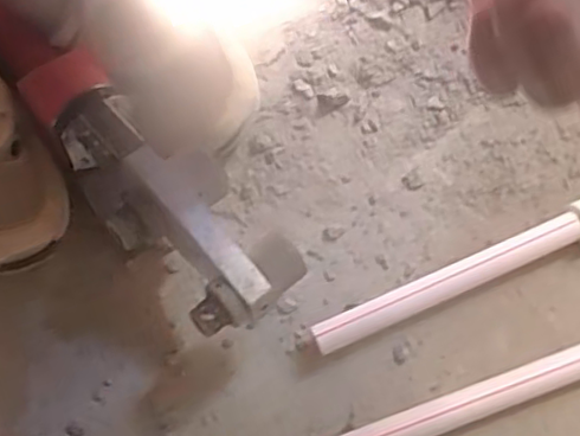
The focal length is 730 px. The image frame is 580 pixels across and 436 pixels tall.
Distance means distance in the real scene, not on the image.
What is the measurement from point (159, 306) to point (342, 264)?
0.131 meters

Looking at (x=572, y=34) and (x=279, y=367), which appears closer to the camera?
(x=572, y=34)

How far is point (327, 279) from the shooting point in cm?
51.8

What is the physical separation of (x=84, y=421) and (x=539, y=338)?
305 mm

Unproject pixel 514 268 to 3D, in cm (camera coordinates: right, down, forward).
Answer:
(15.9, 3.5, 52.2)

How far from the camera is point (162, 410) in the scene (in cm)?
48.3

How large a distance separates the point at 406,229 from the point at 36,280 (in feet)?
0.868

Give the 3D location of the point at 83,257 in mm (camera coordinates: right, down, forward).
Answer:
(-144, 27, 517)

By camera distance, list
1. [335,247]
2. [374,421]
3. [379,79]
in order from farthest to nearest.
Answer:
[379,79], [335,247], [374,421]

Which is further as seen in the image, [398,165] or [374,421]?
[398,165]

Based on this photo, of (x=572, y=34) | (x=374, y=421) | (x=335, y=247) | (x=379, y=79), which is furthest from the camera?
(x=379, y=79)

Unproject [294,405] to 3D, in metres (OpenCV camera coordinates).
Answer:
(0.003, 0.121, 0.487)

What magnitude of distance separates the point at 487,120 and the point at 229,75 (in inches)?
8.12

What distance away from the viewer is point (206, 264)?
429mm

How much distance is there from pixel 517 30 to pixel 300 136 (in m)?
0.308

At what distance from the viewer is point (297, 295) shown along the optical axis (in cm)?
51.3

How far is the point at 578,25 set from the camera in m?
0.253

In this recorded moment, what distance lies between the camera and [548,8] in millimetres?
255

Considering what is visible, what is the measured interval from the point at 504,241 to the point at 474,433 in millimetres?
133

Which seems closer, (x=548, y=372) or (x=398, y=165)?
(x=548, y=372)

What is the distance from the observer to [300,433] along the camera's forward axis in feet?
1.575

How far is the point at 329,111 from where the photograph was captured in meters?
0.573

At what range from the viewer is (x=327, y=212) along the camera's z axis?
1.778ft
